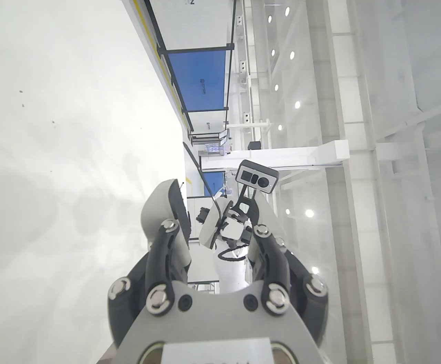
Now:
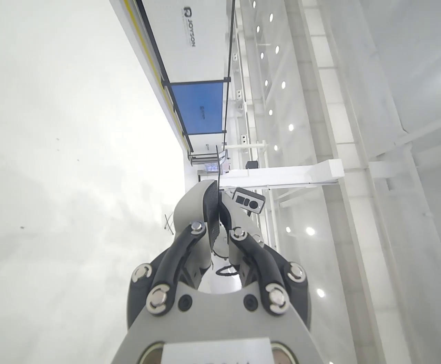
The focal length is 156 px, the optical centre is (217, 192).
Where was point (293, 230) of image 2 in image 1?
[292, 212]
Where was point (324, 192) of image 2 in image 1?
[327, 174]
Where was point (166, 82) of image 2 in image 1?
[163, 50]
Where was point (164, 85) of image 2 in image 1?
[160, 53]
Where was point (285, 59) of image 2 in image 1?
[296, 23]
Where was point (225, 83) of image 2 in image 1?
[228, 51]
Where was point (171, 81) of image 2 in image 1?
[167, 48]
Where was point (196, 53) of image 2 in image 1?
[196, 15]
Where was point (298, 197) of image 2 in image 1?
[299, 179]
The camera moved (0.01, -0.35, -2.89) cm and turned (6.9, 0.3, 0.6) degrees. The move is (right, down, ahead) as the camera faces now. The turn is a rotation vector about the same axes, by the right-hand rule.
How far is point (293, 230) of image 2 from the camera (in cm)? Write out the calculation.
Match in image 1: (292, 212)
Lens distortion: small
Corrected for the turn = (292, 212) rotated by (-6.9, -0.3, -0.6) degrees = (293, 231)
Disparity in y = 231 - 230 = 1 px, too small to triangulate
Estimated depth ≈ 449.9 cm
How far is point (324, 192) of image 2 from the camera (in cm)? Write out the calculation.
Match in image 1: (327, 174)
Lens distortion: small
Corrected for the turn = (327, 174) rotated by (-6.9, -0.3, -0.6) degrees = (325, 192)
Disparity in x = 325 - 324 = 1 px, too small to triangulate
Estimated depth ≈ 345.1 cm
